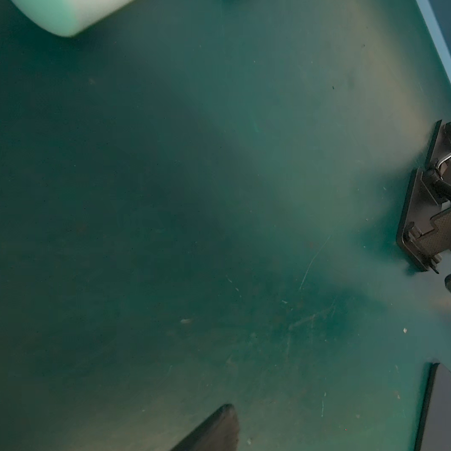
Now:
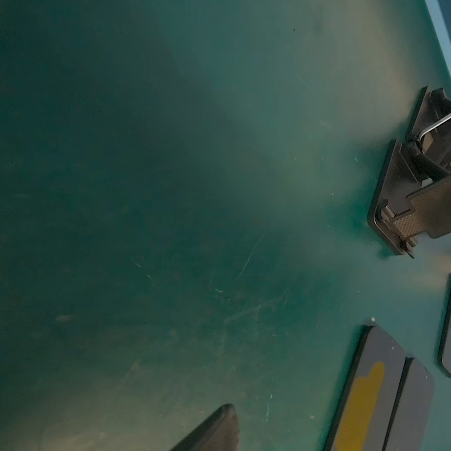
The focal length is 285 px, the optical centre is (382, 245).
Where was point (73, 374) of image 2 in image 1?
[190, 364]
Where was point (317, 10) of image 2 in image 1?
[349, 69]
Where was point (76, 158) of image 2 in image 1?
[193, 202]
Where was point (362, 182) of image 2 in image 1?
[390, 207]
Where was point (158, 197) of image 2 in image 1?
[243, 228]
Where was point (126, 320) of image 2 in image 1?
[223, 324]
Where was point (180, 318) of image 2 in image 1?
[258, 324]
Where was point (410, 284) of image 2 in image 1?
[436, 298]
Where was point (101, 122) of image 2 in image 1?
[208, 174]
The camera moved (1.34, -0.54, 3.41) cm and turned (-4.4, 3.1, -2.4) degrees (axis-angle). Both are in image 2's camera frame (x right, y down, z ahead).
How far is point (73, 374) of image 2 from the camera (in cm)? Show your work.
Match in image 1: (190, 364)
Lens distortion: small, but non-square pixels can throw off triangulation
Estimated depth ≈ 11.5 cm
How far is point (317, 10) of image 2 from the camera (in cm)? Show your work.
Match in image 1: (349, 69)
Lens distortion: small, but non-square pixels can throw off triangulation
Estimated depth ≈ 23.7 cm
